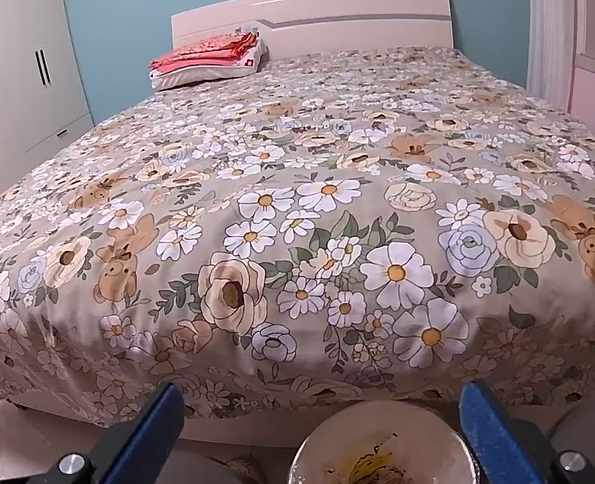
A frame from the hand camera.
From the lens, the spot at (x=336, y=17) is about 2.003 meters away.
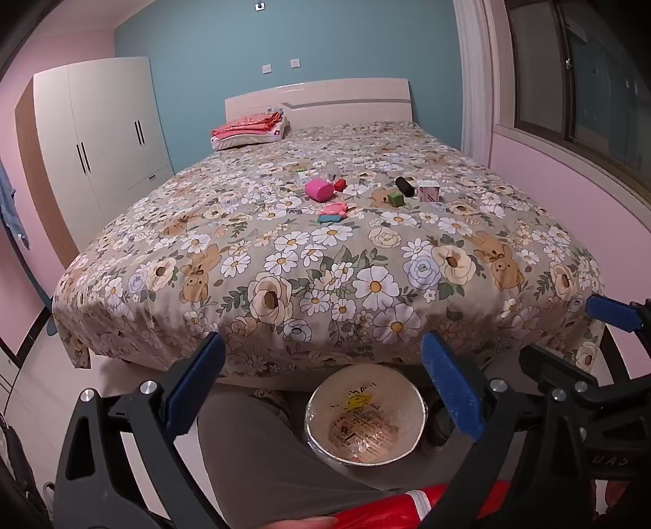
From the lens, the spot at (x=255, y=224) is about 0.591 meters away.
